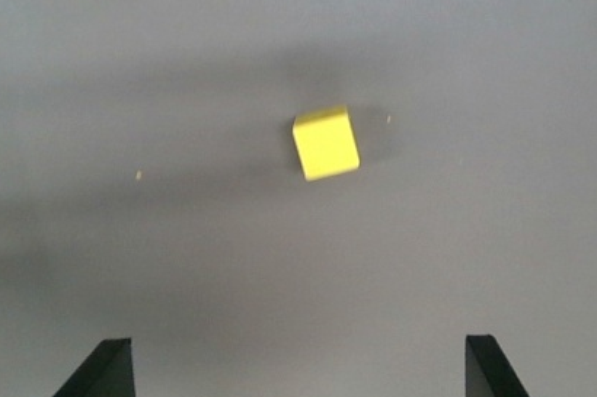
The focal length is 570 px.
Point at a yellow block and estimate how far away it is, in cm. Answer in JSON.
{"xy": [325, 140], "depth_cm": 48.9}
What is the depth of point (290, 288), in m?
0.578
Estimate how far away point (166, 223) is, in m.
0.561
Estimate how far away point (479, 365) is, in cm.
13.2
